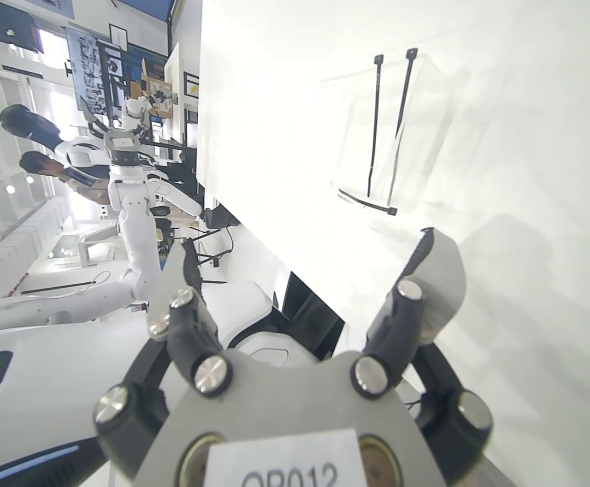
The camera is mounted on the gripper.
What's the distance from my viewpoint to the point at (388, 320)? About 7.0 centimeters.
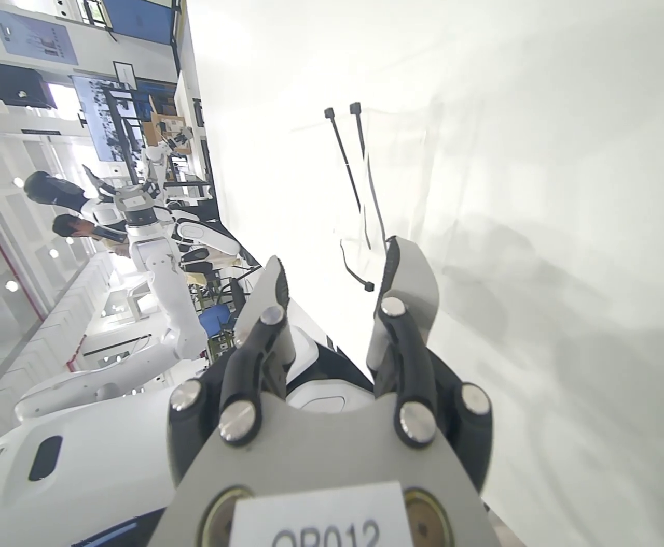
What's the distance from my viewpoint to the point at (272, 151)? About 32.9 centimeters.
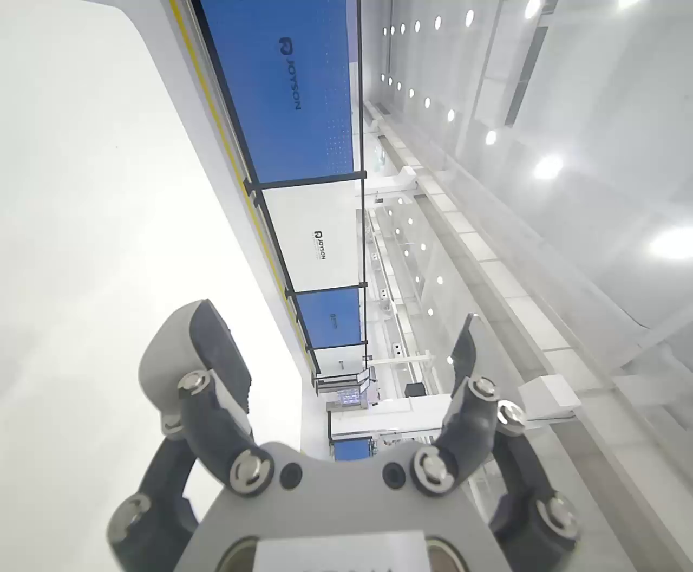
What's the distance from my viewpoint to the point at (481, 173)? About 416.9 centimeters.
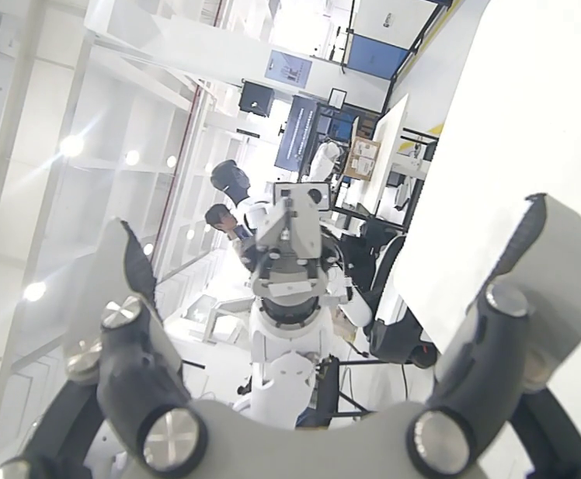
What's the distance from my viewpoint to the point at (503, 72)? About 41.2 centimeters.
